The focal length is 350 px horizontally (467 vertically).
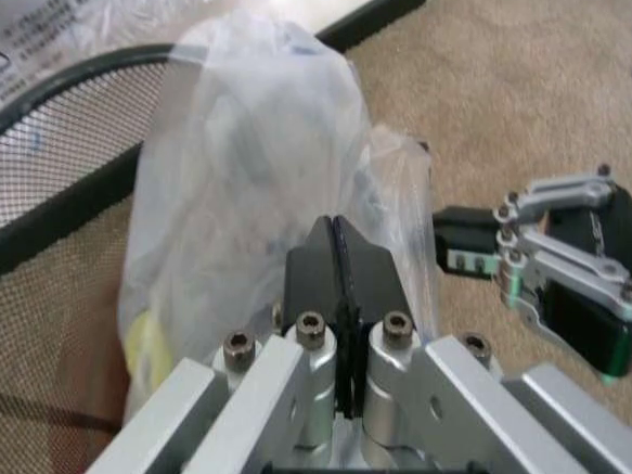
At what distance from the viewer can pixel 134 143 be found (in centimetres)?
44.1

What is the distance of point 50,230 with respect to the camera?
432mm

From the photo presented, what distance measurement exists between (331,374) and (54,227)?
0.482 metres

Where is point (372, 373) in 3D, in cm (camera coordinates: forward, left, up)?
(9.4, -1.5, -2.7)

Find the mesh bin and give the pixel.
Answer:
(54, 182)

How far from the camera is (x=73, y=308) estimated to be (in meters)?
0.418

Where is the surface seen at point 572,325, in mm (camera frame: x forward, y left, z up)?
(171, -122, -32)

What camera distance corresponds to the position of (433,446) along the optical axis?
0.266 ft

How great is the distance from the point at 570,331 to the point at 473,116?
1.428ft

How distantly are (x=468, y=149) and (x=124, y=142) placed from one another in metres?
0.476

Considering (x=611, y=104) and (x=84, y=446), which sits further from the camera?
(x=611, y=104)

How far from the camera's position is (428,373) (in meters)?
0.079

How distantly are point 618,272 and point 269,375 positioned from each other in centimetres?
16.3

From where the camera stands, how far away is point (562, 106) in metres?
0.567

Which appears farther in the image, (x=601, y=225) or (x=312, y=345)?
(x=601, y=225)

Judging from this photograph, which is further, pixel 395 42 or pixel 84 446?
pixel 395 42

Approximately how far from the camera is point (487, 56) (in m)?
0.604

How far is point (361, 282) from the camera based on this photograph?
0.109m
